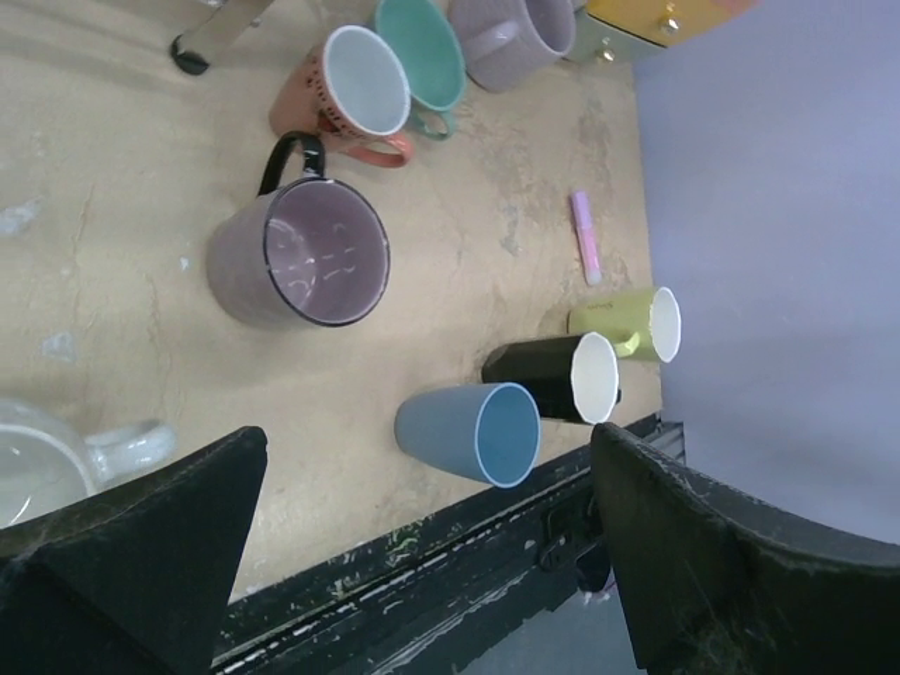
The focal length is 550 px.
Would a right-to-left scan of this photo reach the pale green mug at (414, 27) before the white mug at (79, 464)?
yes
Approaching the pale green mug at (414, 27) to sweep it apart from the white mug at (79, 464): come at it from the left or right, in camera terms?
left
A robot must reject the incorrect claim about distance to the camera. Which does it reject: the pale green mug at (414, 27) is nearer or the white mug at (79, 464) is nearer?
the pale green mug is nearer
